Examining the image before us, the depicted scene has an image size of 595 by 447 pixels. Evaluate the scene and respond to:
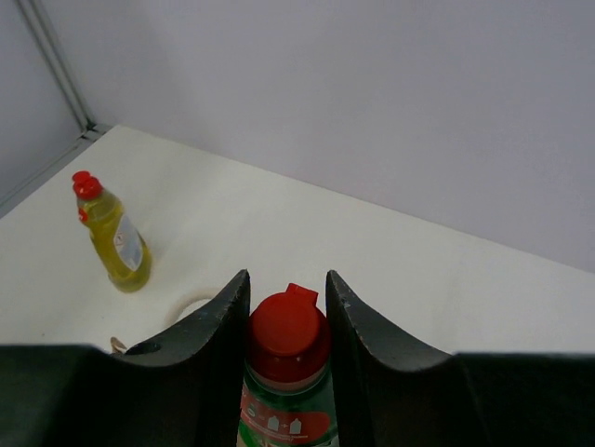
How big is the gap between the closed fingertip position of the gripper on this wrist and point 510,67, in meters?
0.448

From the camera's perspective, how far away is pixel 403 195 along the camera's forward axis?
65.1cm

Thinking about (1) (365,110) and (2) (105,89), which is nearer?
(1) (365,110)

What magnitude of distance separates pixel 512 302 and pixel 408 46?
420 millimetres

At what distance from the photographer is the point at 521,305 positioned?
571 millimetres

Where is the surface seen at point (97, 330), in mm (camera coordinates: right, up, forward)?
(-287, -148, 516)

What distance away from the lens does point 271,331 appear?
108 mm

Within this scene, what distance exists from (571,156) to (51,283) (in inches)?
30.70

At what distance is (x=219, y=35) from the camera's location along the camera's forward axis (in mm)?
562

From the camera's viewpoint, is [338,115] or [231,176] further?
[231,176]

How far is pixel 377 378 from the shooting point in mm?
58

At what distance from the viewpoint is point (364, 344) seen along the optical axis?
3.04 inches

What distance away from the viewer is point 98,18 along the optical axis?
62.7cm

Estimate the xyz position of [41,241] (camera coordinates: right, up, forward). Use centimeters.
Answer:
(-43.4, -2.5, 61.0)

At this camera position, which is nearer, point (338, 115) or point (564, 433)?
point (564, 433)

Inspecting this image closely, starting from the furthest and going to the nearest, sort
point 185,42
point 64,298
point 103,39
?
point 103,39 → point 185,42 → point 64,298

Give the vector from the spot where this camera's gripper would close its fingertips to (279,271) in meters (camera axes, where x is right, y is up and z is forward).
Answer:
(-0.026, -0.053, 0.445)

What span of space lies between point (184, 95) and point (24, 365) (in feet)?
2.373

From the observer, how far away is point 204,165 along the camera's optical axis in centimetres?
74.8

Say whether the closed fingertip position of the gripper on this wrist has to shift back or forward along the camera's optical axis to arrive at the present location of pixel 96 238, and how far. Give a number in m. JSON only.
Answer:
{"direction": "forward", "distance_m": 0.317}

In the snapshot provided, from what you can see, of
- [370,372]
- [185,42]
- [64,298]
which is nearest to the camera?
[370,372]

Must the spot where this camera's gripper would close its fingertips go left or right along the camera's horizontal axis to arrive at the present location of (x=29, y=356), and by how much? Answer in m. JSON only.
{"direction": "left", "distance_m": 0.022}

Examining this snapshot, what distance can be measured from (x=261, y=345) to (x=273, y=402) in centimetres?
2.6

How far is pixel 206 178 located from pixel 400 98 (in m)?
0.395

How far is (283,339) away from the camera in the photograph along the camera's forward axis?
107 millimetres

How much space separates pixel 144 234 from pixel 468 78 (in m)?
0.552

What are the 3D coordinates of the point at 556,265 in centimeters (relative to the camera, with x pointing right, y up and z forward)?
(44.8, -6.8, 62.4)
